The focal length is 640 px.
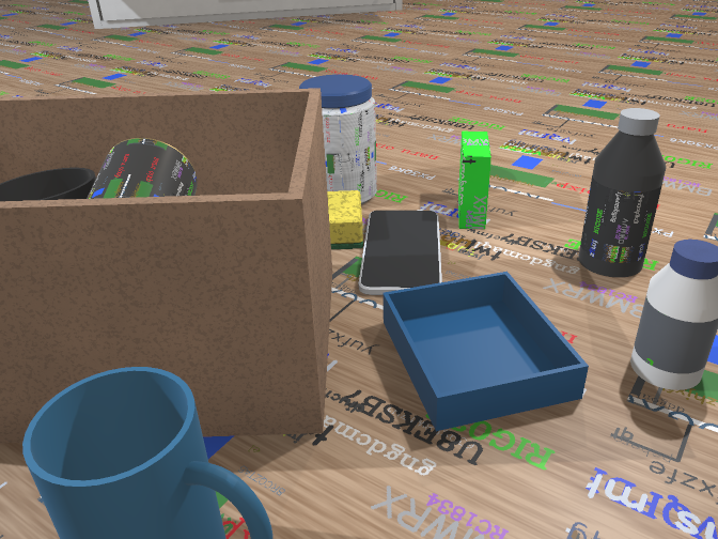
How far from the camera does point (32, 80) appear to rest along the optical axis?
1194 mm

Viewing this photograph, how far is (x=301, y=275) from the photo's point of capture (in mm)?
357

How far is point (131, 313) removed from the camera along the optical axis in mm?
371

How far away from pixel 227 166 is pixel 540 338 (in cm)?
28.5

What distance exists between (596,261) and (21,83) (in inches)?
42.45

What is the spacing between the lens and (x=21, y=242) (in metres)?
0.345

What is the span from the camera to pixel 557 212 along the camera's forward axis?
678 mm

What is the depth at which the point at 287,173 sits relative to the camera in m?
0.532

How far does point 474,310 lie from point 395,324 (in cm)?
8.2

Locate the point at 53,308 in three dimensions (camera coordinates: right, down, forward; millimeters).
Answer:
(-174, 22, 368)

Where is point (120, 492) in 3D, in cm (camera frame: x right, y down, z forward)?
(-9.6, 9.0, 26.0)

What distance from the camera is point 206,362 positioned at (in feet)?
1.278

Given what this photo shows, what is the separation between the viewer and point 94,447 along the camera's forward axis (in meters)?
0.325

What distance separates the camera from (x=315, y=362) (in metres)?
0.390

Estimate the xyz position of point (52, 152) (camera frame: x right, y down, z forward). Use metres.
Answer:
(-0.247, -0.095, 0.521)

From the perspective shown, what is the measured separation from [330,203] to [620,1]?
144.7 cm
